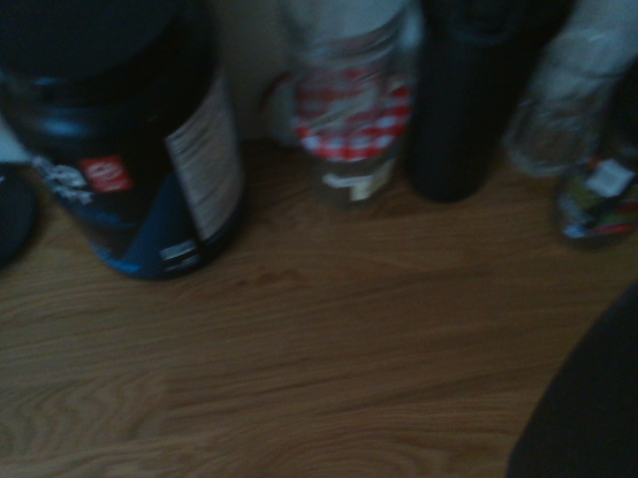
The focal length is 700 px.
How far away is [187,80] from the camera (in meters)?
0.397

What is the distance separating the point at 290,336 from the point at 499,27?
0.268m

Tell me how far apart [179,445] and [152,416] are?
3.0cm

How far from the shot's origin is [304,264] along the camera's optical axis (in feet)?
1.838

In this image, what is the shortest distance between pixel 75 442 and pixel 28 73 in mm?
277

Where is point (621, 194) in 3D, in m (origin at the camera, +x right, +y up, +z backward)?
(0.203, 0.030, -0.475)

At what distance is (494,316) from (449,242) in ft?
0.227

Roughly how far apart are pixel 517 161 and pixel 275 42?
22.5 cm

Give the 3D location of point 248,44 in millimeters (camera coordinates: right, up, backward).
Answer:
(-53, 147, -528)

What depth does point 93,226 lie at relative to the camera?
0.476 m

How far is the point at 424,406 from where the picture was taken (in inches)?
20.04

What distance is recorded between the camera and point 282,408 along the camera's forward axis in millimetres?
511

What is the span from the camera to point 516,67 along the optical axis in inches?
16.81

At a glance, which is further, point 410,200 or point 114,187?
point 410,200

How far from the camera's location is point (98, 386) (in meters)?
0.522

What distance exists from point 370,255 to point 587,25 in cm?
22.6

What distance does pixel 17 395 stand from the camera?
1.709 feet

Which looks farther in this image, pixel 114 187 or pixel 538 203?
pixel 538 203

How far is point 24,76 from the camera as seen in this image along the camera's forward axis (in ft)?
1.155

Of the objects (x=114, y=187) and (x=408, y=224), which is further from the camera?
(x=408, y=224)

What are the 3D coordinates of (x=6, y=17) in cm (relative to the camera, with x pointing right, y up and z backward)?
(-16.3, 11.5, -36.7)
